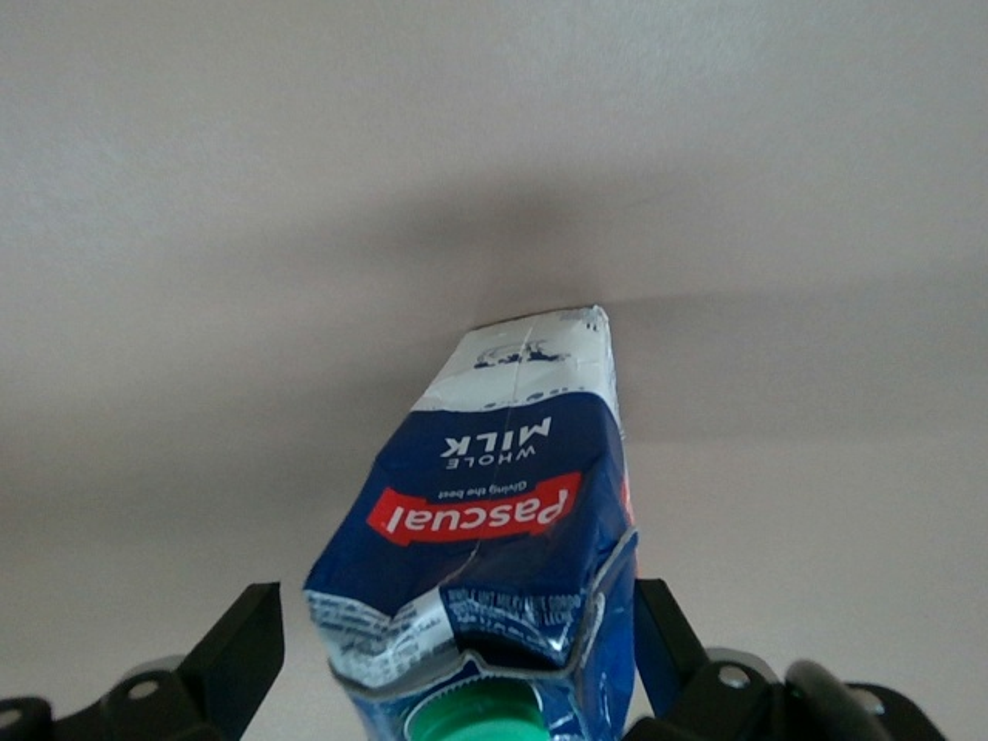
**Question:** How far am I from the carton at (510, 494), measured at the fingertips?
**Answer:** 32 millimeters away.

